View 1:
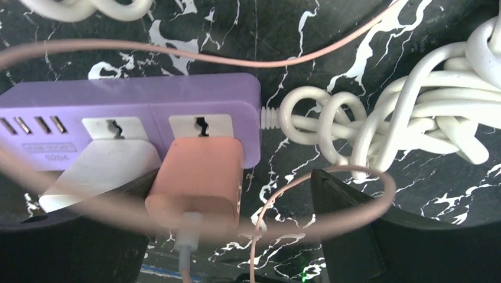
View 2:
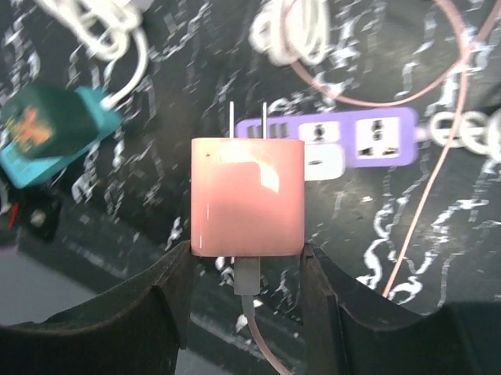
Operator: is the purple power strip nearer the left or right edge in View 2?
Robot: right
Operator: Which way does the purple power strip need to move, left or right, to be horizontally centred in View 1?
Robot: right
